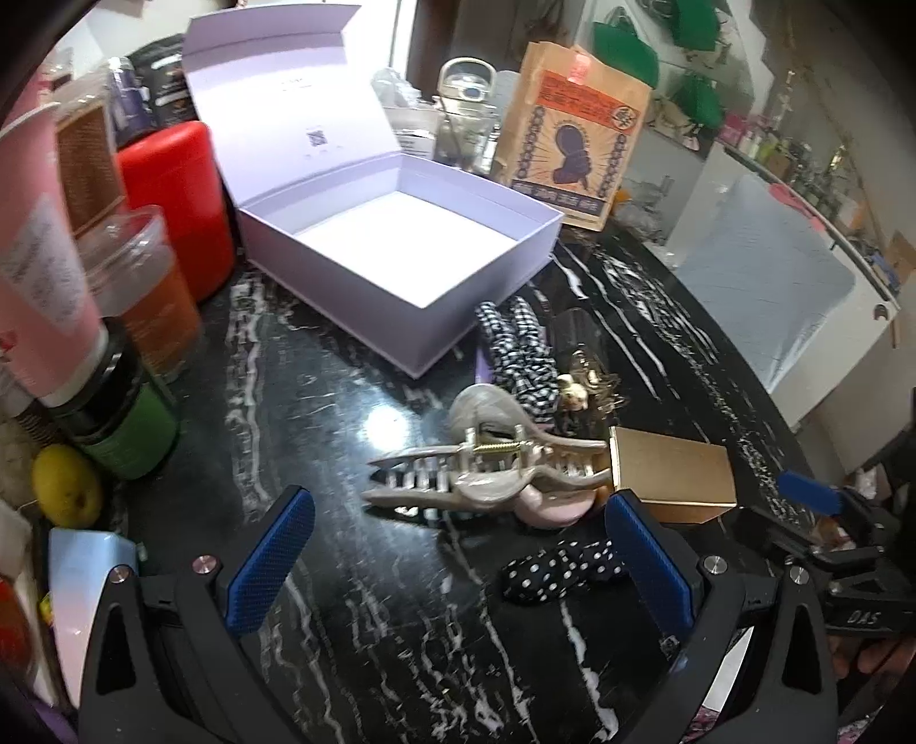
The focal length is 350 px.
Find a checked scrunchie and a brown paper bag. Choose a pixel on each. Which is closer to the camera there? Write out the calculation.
Checked scrunchie: at (521, 355), depth ≈ 20.3 cm
Brown paper bag: at (573, 132), depth ≈ 31.7 cm
Compare the depths: 20.3 < 31.7
Closer: checked scrunchie
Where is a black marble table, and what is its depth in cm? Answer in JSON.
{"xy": [344, 601], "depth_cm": 14.4}
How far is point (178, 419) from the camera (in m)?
0.180
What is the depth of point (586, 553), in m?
0.157
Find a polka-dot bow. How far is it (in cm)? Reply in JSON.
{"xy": [561, 570], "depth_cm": 15.0}
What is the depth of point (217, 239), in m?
0.229
